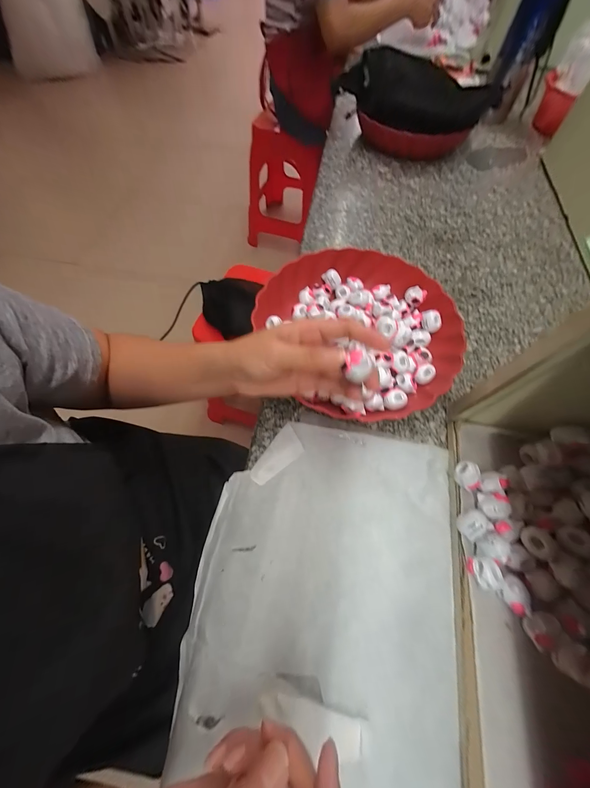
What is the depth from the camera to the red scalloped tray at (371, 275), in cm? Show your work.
Edges: (253, 328), (465, 328)
Physical span across the line of sight ≈ 26.8 cm
Span in the image = 465 - 253 = 212 px
Focal length ≈ 280 px
Depth = focal length * physical span / span in the image = 280 * 26.8 / 212 = 35.4 cm
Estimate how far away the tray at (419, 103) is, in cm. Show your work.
Edges: (336, 81), (471, 131)
Physical span across the line of sight ≈ 28.4 cm
Span in the image = sqrt((471 - 336)^2 + (131 - 81)^2) = 144 px
Depth = focal length * physical span / span in the image = 280 * 28.4 / 144 = 55.2 cm
